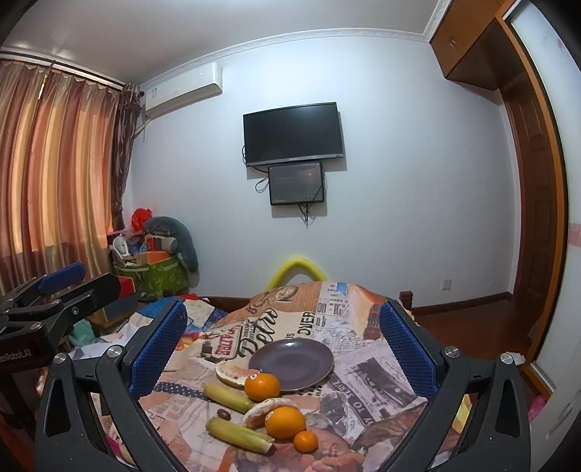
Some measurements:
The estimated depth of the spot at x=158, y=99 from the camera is 165 centimeters.
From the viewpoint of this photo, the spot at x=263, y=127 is 160 centimeters away.
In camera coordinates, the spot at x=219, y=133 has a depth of 173 centimeters.
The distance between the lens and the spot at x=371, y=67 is 144 centimeters.
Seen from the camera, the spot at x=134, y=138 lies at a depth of 190 centimeters.
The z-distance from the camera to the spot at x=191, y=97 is 167 centimeters.
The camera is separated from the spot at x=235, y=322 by 79 centimeters.
